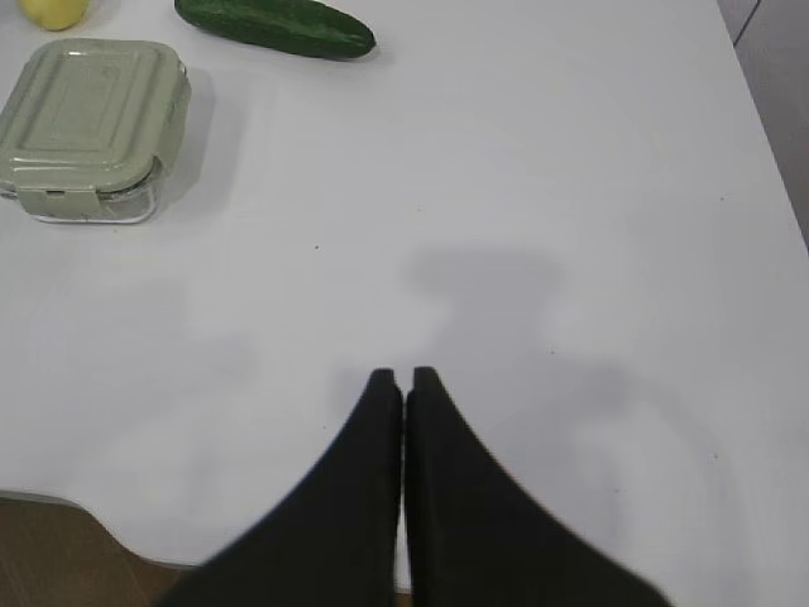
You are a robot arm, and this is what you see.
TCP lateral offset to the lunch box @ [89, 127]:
left: 7.5 in
